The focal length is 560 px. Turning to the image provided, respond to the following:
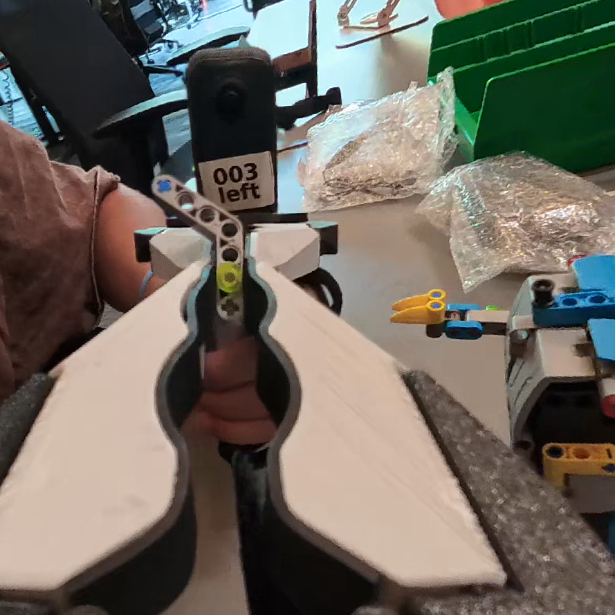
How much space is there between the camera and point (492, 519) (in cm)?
7.4

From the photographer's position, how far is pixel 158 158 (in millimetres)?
1500

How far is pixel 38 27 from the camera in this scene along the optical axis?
1.162m

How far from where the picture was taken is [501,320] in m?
0.252

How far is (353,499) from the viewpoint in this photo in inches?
2.91

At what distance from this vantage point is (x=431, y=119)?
0.530m

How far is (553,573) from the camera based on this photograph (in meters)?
0.068

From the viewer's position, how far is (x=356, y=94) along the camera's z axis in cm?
82.9
